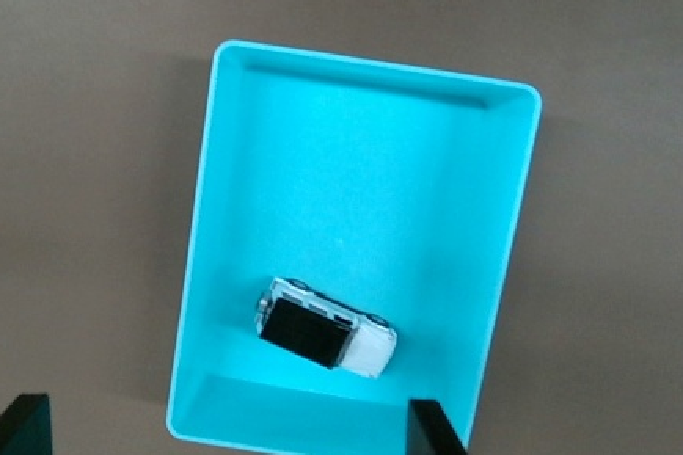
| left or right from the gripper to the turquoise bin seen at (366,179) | right |
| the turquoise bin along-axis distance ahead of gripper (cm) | 33.3 |
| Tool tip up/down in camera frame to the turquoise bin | up |
